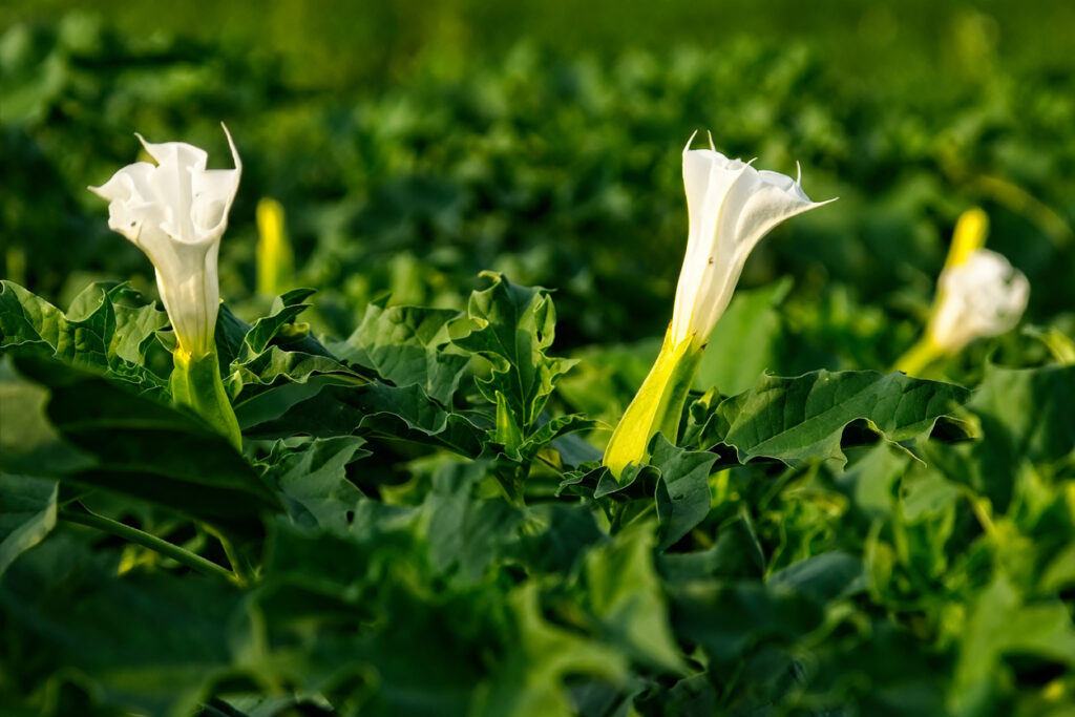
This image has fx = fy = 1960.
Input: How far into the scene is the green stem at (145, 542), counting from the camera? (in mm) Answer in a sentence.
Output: The distance between the lens and the green stem at (145, 542) is 445 mm.
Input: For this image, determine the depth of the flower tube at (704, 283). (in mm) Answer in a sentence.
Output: In this image, the depth of the flower tube at (704, 283) is roughly 474 mm.
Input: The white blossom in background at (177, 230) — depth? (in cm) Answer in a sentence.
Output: From the lens, the white blossom in background at (177, 230) is about 45.5 cm away.
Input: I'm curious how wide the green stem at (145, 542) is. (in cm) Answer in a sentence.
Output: For the green stem at (145, 542), the width is 0.3 cm.
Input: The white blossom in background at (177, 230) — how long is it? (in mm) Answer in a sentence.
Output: The longest side of the white blossom in background at (177, 230) is approximately 50 mm.
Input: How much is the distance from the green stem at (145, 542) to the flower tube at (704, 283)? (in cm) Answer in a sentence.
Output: distance from the green stem at (145, 542) to the flower tube at (704, 283) is roughly 14.6 cm
